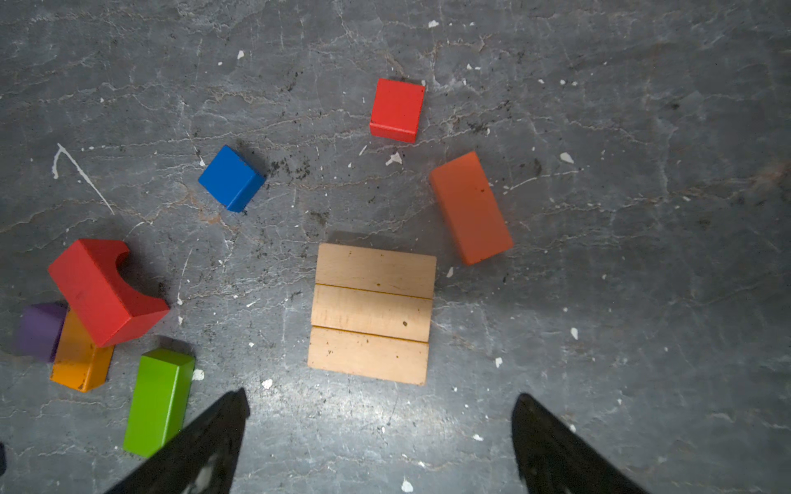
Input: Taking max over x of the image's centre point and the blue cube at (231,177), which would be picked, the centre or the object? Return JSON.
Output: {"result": "the centre"}
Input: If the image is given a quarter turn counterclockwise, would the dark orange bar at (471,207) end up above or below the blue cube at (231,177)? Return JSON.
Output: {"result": "above"}
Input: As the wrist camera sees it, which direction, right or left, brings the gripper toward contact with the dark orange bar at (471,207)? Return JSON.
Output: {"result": "right"}
